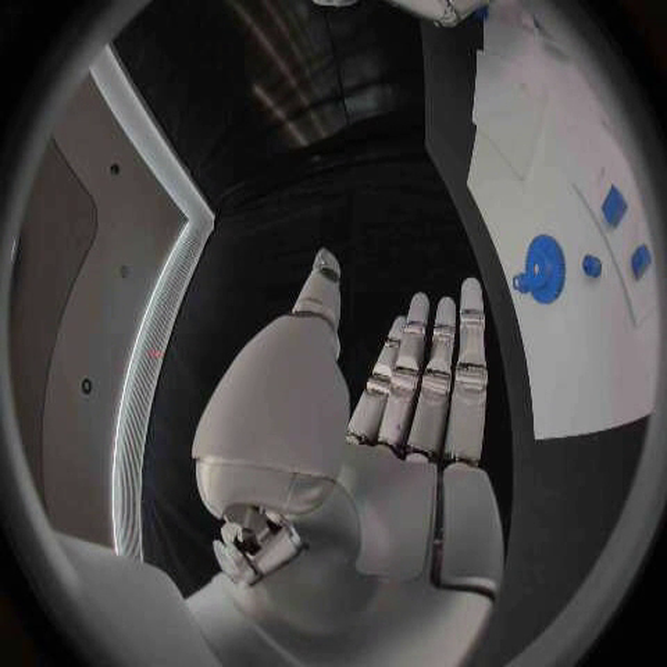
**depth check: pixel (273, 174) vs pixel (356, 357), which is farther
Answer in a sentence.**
Pixel (273, 174) is more distant.

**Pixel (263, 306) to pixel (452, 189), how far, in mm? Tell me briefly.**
858 mm

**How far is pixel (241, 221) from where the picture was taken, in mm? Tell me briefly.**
1290 mm from the camera.

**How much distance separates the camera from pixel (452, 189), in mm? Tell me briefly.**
317 mm from the camera.

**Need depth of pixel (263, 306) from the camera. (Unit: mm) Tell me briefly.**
About 905 mm from the camera.

